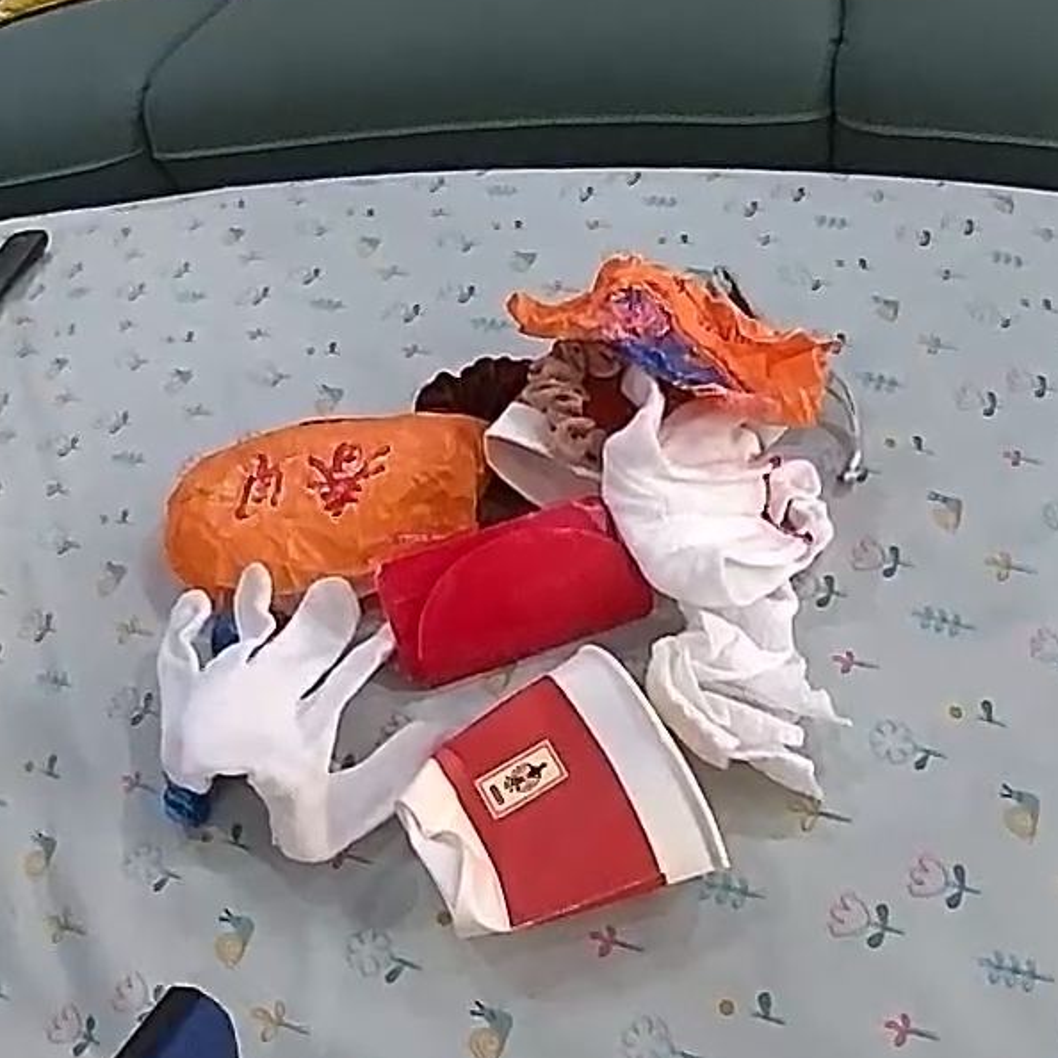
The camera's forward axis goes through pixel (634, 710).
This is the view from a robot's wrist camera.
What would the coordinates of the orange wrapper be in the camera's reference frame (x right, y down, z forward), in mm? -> 10, -130, 412
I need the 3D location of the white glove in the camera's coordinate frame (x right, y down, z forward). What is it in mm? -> -129, 15, 367
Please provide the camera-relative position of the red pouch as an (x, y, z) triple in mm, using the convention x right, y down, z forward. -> -48, -28, 398
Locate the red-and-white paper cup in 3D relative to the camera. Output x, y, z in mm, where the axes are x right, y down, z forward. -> -25, 44, 344
